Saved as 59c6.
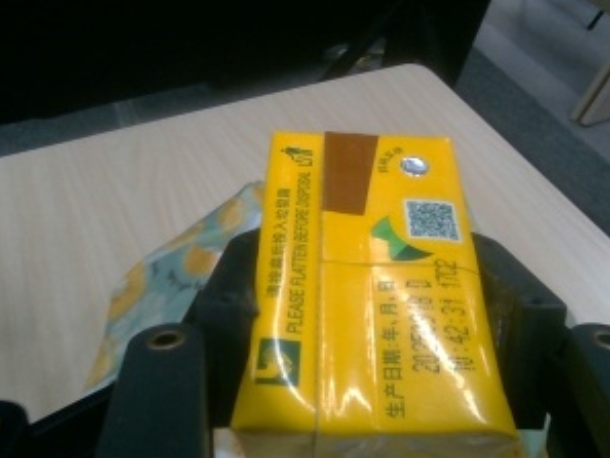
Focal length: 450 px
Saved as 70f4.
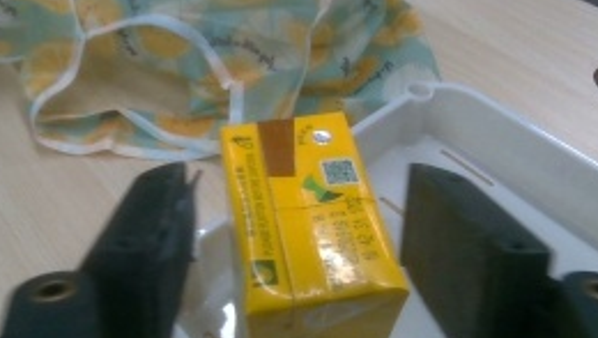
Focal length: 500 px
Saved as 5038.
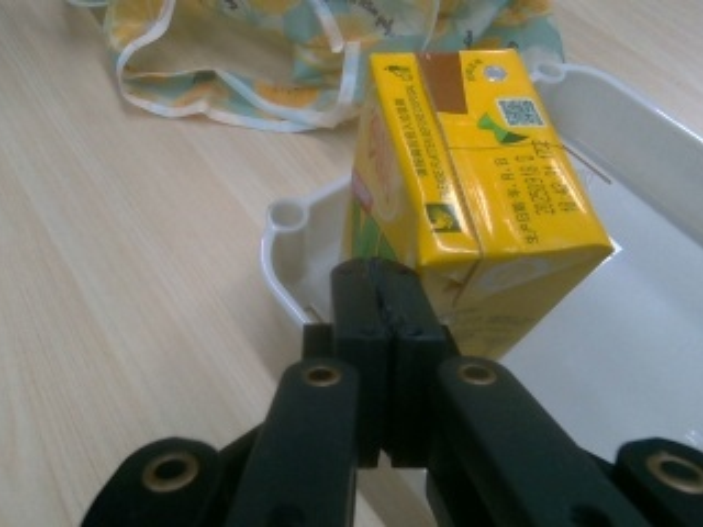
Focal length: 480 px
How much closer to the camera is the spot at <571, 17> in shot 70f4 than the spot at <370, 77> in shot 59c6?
9 centimeters
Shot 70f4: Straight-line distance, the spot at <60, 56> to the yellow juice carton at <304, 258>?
24 centimeters
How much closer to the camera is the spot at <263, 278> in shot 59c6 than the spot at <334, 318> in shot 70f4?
5 centimeters
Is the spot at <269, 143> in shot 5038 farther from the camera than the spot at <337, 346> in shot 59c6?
yes
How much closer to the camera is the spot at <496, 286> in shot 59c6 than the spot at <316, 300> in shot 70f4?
4 centimeters
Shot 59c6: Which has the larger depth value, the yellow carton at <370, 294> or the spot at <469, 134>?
the spot at <469, 134>
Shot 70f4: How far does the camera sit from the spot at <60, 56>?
29 centimeters
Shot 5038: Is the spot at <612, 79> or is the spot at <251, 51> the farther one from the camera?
the spot at <251, 51>
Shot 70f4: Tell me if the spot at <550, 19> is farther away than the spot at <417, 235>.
yes
